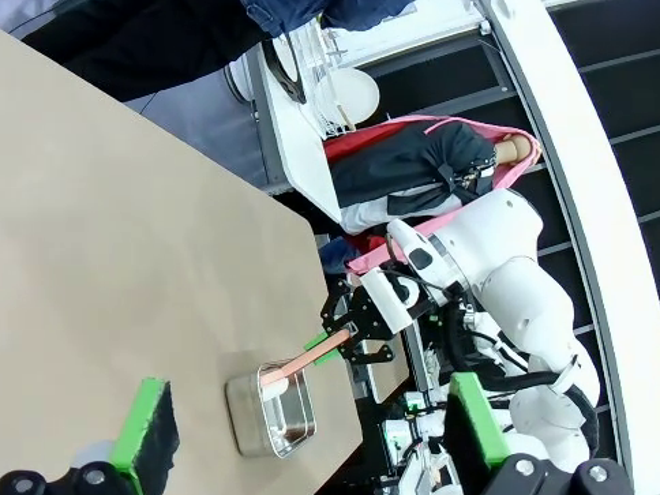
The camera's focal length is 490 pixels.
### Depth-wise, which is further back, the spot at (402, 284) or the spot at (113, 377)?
the spot at (402, 284)

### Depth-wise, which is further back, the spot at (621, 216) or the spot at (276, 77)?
the spot at (621, 216)

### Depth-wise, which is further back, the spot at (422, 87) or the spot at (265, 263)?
the spot at (422, 87)

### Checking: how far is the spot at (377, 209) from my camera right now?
7.2ft

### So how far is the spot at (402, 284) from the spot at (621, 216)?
15.1ft

